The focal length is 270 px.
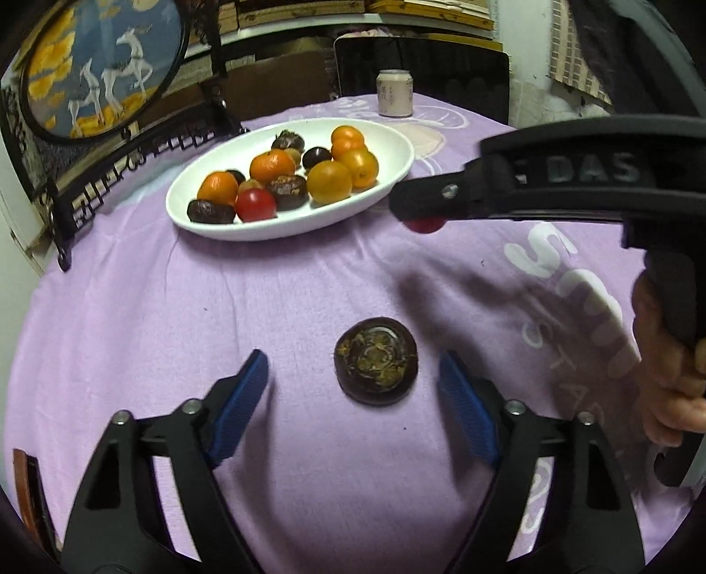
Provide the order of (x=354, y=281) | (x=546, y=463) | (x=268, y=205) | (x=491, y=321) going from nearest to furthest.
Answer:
(x=546, y=463) → (x=491, y=321) → (x=354, y=281) → (x=268, y=205)

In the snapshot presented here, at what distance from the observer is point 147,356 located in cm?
13.8

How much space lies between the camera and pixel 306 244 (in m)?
0.199

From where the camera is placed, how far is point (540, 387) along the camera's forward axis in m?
0.112

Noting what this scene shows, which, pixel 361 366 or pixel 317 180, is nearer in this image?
pixel 361 366

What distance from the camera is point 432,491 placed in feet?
0.289

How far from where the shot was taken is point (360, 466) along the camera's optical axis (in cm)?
10.0

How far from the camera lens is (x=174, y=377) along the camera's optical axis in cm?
12.9

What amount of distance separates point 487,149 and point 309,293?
13.3 centimetres

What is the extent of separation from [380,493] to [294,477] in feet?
0.128

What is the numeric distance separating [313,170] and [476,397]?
0.623 ft

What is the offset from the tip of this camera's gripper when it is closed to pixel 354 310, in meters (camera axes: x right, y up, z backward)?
(0.001, 0.017, -0.027)

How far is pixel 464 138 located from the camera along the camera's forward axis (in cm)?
32.9

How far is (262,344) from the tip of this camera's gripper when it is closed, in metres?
0.053

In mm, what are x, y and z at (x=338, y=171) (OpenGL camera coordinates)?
(-12, 84, -200)

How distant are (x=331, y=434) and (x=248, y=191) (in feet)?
0.579

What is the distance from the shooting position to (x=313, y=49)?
2.735 feet

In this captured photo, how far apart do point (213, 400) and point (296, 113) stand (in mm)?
573

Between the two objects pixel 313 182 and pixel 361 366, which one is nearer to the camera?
pixel 361 366

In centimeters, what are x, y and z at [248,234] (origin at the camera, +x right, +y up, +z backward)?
(-7.0, 3.0, -17.1)

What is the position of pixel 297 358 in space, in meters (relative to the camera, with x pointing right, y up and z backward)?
(-0.030, -0.042, -0.139)

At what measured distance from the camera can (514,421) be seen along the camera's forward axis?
0.206ft

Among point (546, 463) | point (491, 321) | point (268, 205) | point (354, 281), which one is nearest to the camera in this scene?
point (546, 463)

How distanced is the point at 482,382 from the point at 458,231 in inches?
5.58

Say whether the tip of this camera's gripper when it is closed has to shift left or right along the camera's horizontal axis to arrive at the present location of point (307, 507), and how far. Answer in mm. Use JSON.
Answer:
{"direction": "left", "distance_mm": 20}

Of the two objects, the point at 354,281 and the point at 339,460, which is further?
the point at 354,281

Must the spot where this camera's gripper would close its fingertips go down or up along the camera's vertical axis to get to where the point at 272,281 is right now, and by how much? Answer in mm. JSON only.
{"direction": "up", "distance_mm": 34}
